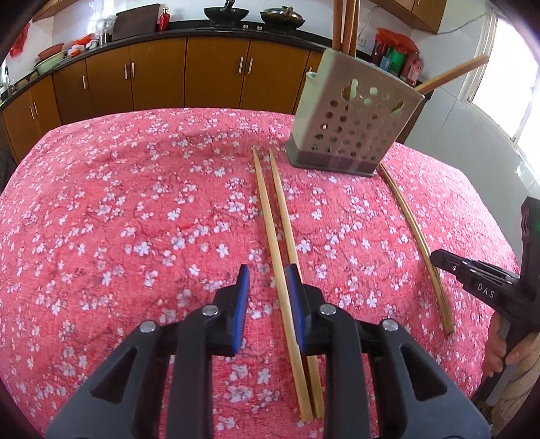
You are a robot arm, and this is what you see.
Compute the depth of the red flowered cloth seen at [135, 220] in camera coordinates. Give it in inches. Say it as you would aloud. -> six inches
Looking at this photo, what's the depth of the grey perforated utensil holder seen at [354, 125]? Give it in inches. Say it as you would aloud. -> eight inches
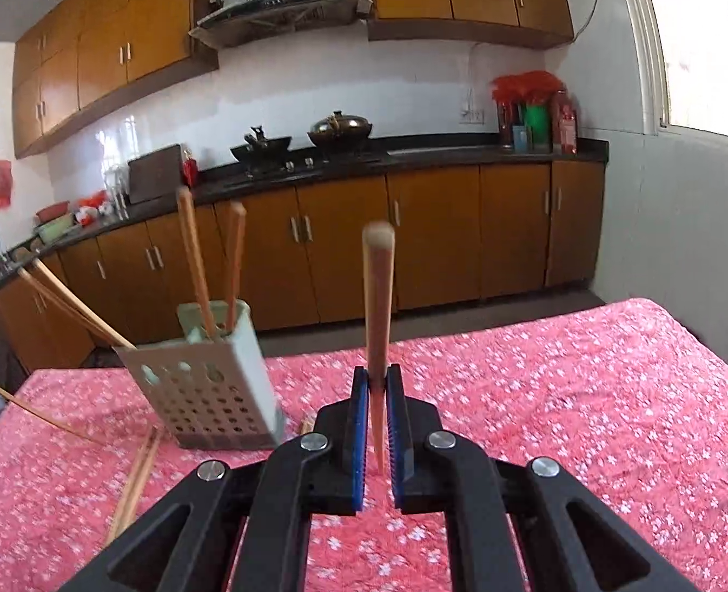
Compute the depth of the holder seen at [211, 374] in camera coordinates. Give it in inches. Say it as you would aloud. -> ten inches
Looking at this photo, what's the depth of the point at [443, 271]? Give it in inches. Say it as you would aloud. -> sixty-one inches
